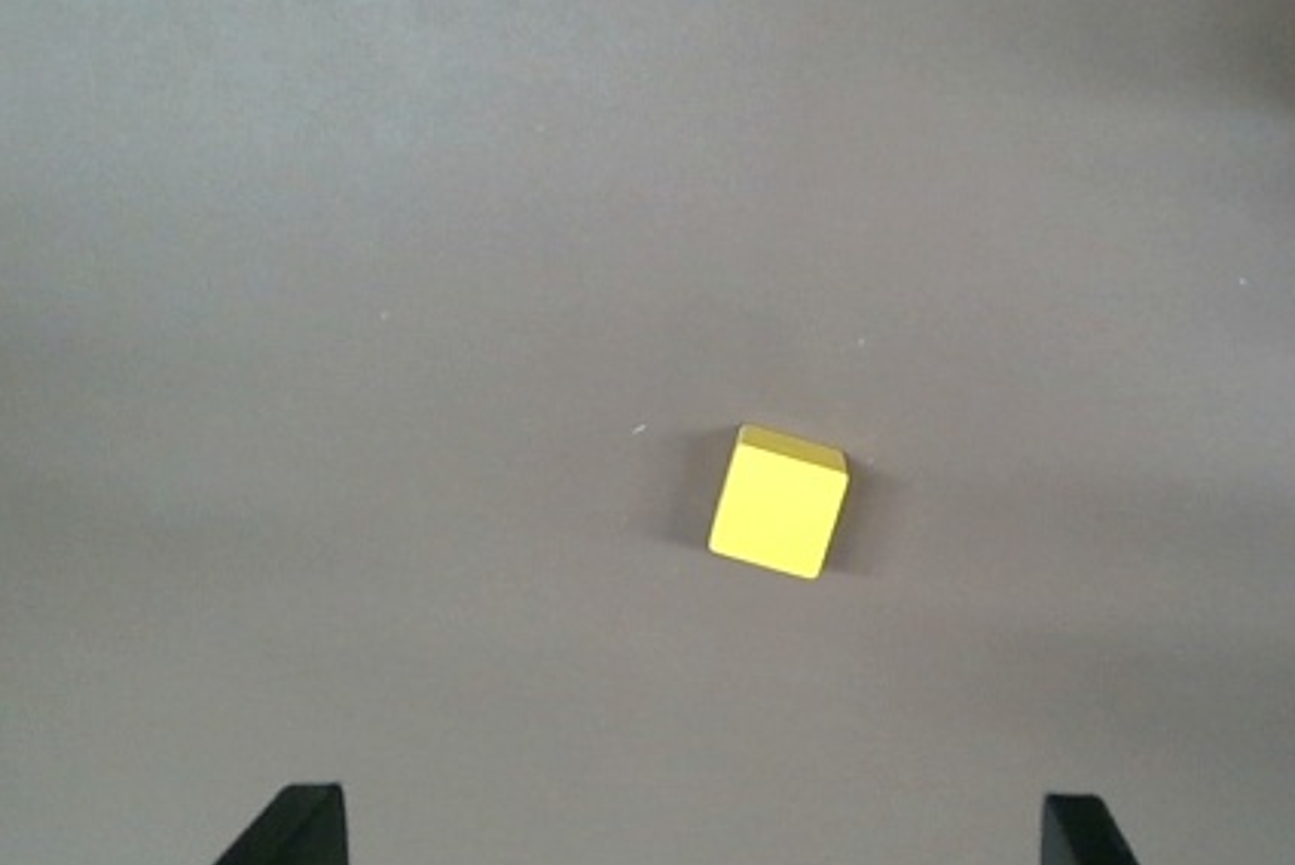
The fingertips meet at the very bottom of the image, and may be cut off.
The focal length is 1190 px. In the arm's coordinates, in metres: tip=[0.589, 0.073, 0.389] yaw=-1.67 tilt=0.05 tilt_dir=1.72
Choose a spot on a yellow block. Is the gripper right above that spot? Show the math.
Yellow block: at (786, 481)
Spot straight below the gripper: (795, 412)
Offset right in the picture ~ -0.003 m
Offset up in the picture ~ -0.022 m
Picture right, in the arm's axes = (cos(yaw), sin(yaw)) = (cos(-1.67), sin(-1.67)) = (-0.099, -0.995)
Picture up, in the arm's axes = (-sin(yaw), cos(yaw)) = (0.995, -0.099)
Move = offset right * picture right + offset up * picture up = -0.003 * (-0.099, -0.995) + (-0.022) * (0.995, -0.099) = (-0.022, 0.005) m
Goal = tip + move = (0.589, 0.073) + (-0.022, 0.005) = (0.567, 0.078) m
Distance to move = sqrt((-0.022)**2 + 0.005**2) = 0.023 m
Lined up (within 0.02 m)? 0.023 >= 0.02, so no
